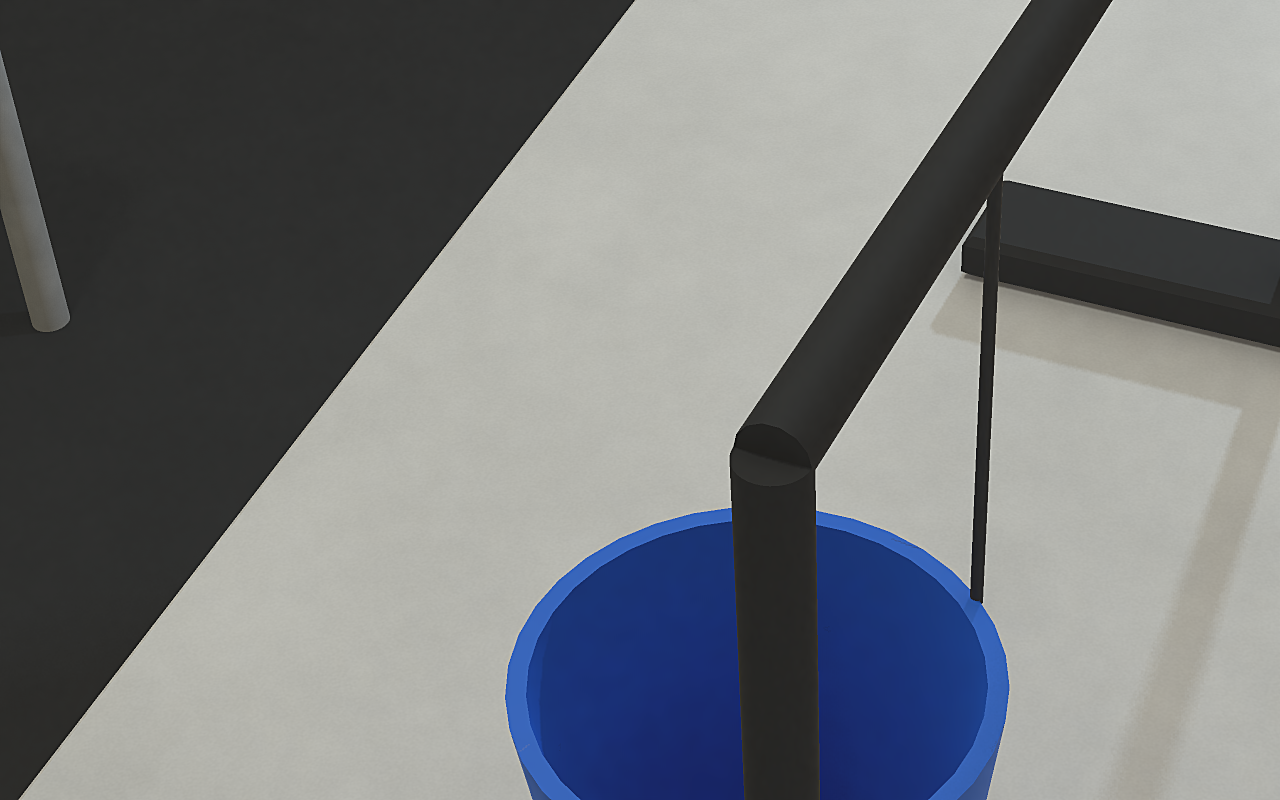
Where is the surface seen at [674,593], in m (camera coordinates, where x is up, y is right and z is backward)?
(-0.030, 0.005, -0.375)

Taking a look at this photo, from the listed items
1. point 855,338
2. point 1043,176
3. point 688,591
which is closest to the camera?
point 855,338

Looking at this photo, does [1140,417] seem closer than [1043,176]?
Yes

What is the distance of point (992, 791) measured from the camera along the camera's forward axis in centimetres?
48.0

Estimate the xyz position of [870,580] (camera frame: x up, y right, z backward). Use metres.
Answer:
(-0.027, 0.035, -0.369)

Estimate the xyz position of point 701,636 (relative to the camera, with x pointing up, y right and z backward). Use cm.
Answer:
(-3.7, 1.0, -38.1)

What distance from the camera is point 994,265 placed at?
0.315 m

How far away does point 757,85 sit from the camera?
68.2cm

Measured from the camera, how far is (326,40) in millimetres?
2079

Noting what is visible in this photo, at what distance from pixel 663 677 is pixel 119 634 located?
1.207m

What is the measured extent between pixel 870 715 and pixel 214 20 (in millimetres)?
1820

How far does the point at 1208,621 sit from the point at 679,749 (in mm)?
167

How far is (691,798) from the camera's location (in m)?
0.397

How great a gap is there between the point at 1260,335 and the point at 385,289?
4.167 feet

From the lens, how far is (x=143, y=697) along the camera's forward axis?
51.3cm

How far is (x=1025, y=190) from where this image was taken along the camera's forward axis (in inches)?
24.22

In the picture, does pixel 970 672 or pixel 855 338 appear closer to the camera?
pixel 855 338

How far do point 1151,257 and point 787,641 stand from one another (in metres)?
0.349

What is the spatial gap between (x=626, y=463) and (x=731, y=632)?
0.597ft

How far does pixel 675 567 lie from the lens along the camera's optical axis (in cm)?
37.3

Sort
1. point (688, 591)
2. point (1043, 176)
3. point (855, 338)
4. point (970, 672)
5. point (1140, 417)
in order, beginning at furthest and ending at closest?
point (1043, 176) > point (1140, 417) > point (688, 591) > point (970, 672) > point (855, 338)

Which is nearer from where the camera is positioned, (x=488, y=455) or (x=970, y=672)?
(x=970, y=672)

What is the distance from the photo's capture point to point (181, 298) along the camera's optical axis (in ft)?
5.928
